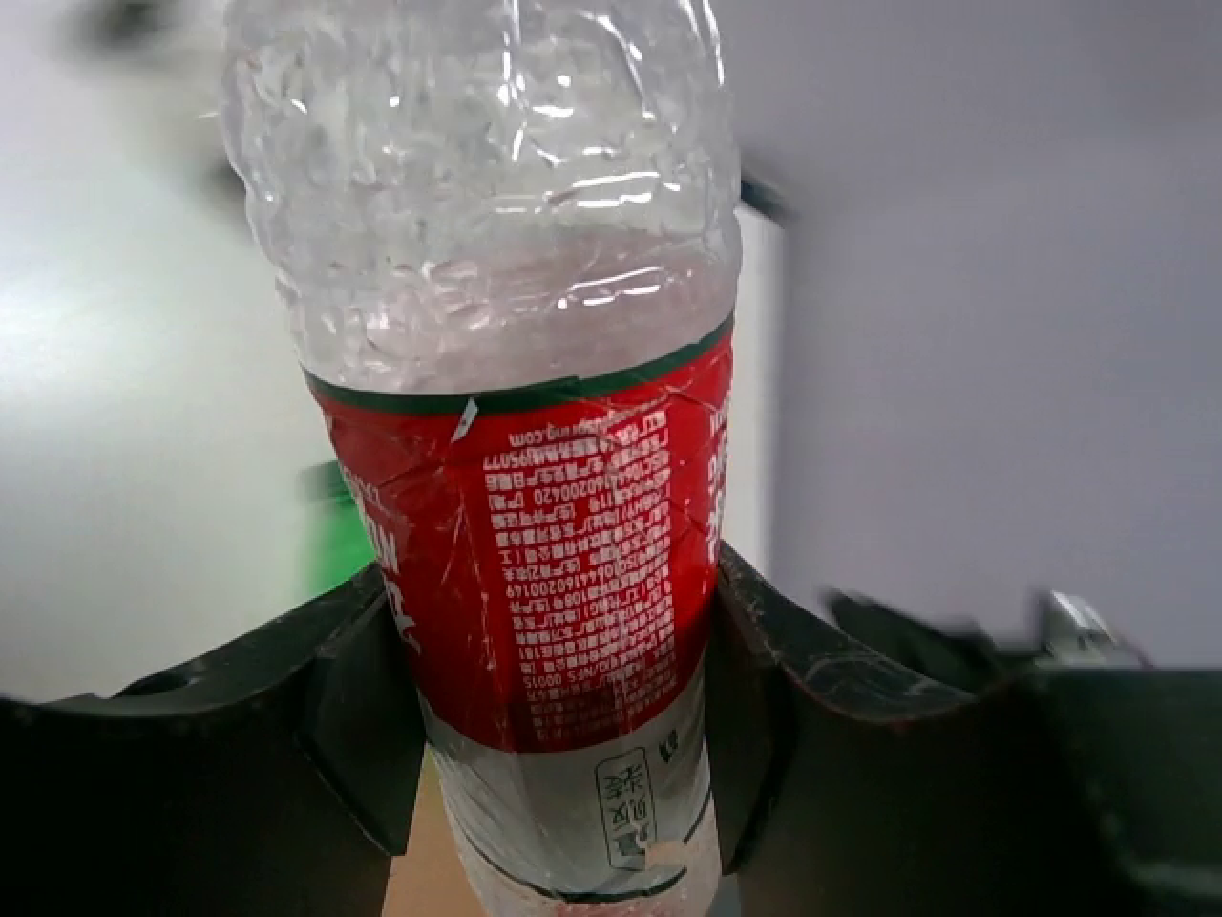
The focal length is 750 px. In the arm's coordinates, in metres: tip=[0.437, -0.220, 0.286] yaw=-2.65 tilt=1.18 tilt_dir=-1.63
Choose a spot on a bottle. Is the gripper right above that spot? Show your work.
Bottle: pixel (493, 182)
Going straight down, the gripper lands at: (77, 512)
Error right in the picture ≈ -0.061 m (as if seen from straight overhead; perspective puts the point's pixel right of the landing spot)
Error up in the picture ≈ 0.044 m
Picture right, in the arm's axes = (cos(yaw), sin(yaw)) = (cos(-2.65), sin(-2.65)) = (-0.882, -0.472)
Picture up, in the arm's axes = (-sin(yaw), cos(yaw)) = (0.472, -0.882)
Move = error right · picture right + error up · picture up = -0.061 · (-0.882, -0.472) + 0.044 · (0.472, -0.882) = (0.075, -0.010) m
Goal = tip + move = (0.437, -0.220) + (0.075, -0.010) = (0.512, -0.230) m
Distance to move = √(0.075² + (-0.010)²) = 0.076 m
Lined up (within 0.02 m)? 0.076 ≥ 0.02, so no
